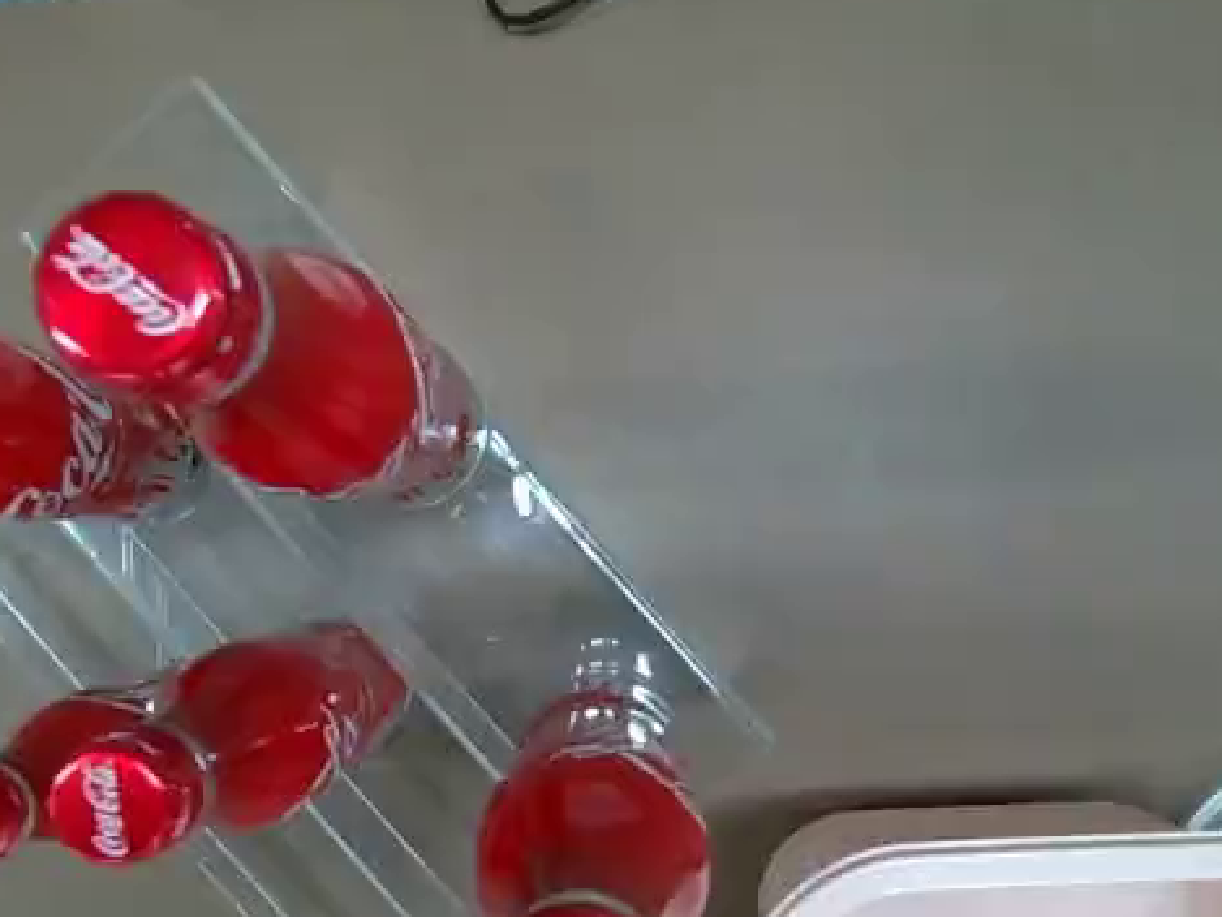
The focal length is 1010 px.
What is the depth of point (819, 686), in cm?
47.1
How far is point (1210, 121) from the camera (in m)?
0.45
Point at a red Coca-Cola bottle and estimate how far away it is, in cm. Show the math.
Position in the image: (254, 728)
Endpoints: (172, 676), (273, 821)
Apparent span = √((273 - 172)² + (821 - 676)²) = 177 px
True span ≈ 4.7 cm
Distance = focal length × true span / apparent span = 1010 × 4.7 / 177 = 26.8 cm
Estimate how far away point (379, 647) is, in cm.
38.5
